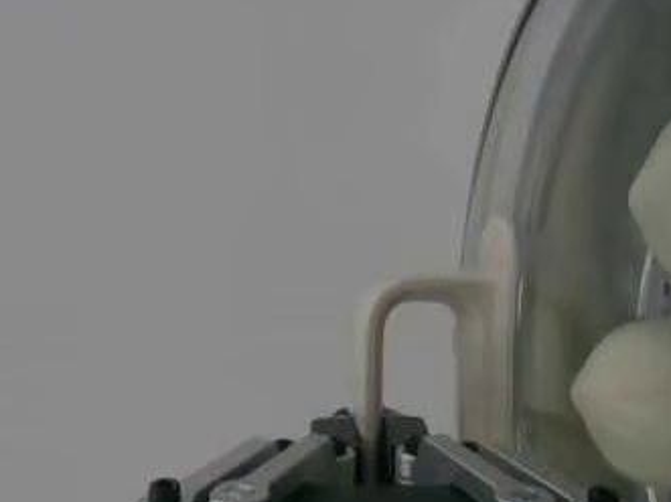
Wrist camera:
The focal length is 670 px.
The spot at pixel (x=128, y=339) is at a depth of 50 cm.
The distance from the camera to the spot at pixel (x=457, y=19) is 50 cm.
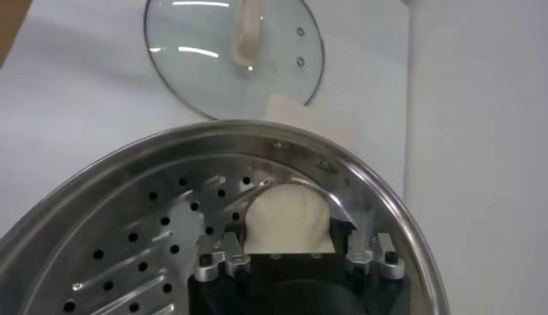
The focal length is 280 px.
The spot at pixel (x=448, y=250) is at a depth of 42 cm.
The distance from the camera to the spot at pixel (x=117, y=56) is 39 cm.
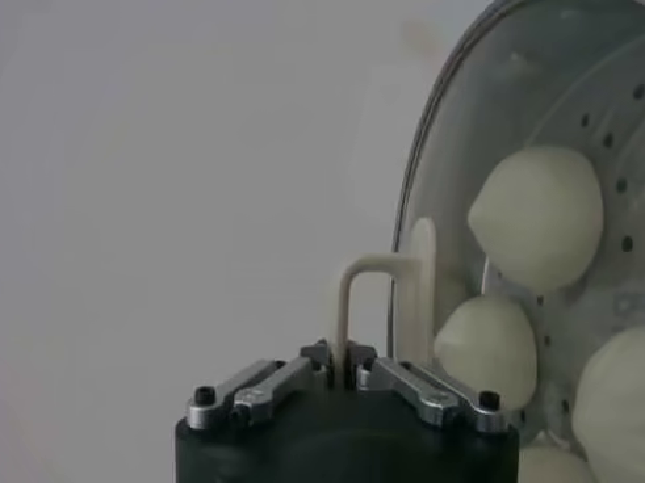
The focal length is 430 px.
The spot at pixel (x=154, y=206) is at a depth of 48 cm.
The distance from the camera to the spot at pixel (x=452, y=28) is 51 cm.
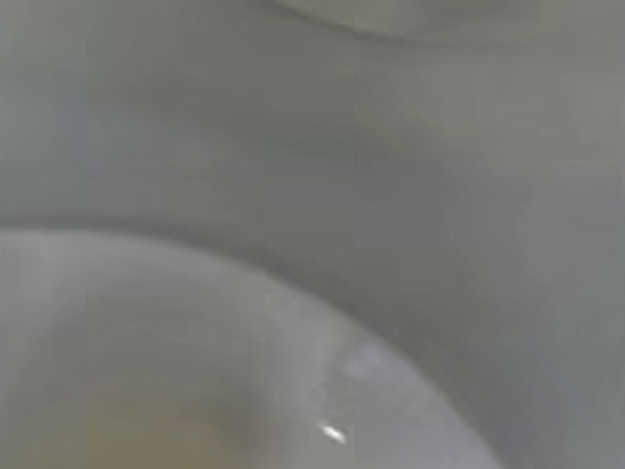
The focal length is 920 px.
The spot at pixel (x=26, y=85) is at a depth of 24 cm.
The distance from the camera to the spot at pixel (x=113, y=68) is 25 cm.
